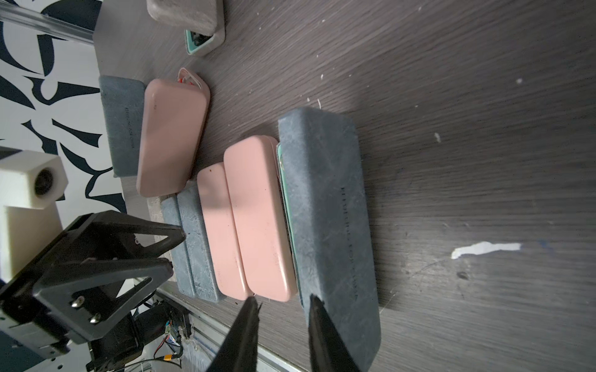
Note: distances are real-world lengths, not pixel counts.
- Length of the straight line joining the spot at <519, 219> and the spot at <448, 19>? Say it as you would aloud.
- twelve centimetres
- What distance is the spot at <68, 311> from the camera at? Say it as you would aloud.
- fifteen centimetres
- The spot at <198, 107>: less than 40 centimetres from camera? (yes/no)
- yes
- Is the spot at <237, 285> or is the spot at <448, 19> the farther one from the camera?
- the spot at <237, 285>
